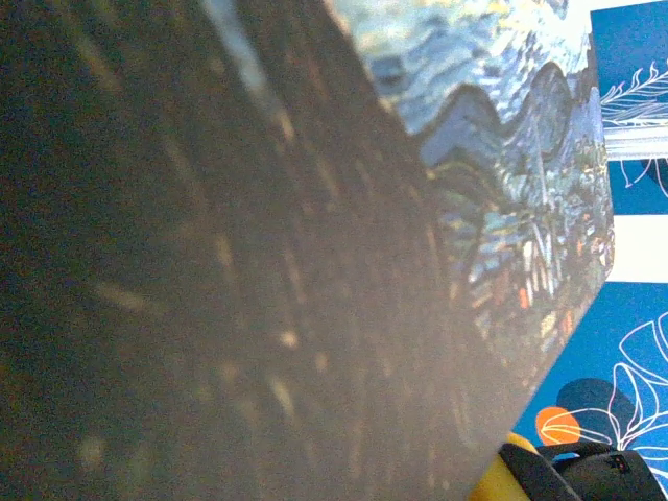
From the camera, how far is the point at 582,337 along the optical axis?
2.089ft

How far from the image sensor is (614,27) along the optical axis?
49.1cm

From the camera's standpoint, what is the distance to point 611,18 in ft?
1.57

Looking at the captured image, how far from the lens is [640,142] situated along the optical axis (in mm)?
672

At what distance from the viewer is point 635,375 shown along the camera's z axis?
0.61 m

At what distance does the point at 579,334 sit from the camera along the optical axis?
0.64 meters

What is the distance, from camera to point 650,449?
1.891 ft

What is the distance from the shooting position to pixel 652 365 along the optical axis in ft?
1.98
